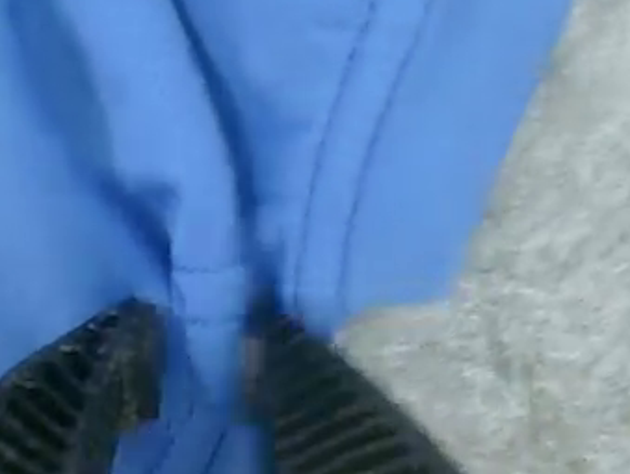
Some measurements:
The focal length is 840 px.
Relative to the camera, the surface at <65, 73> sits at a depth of 12.2 centimeters.
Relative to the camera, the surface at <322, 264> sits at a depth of 13.0 centimeters.
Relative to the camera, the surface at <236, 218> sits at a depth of 12.7 centimeters.
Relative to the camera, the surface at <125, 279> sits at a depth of 13.1 centimeters.
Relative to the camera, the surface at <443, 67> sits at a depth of 12.3 centimeters.
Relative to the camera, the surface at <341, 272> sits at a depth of 13.1 centimeters.
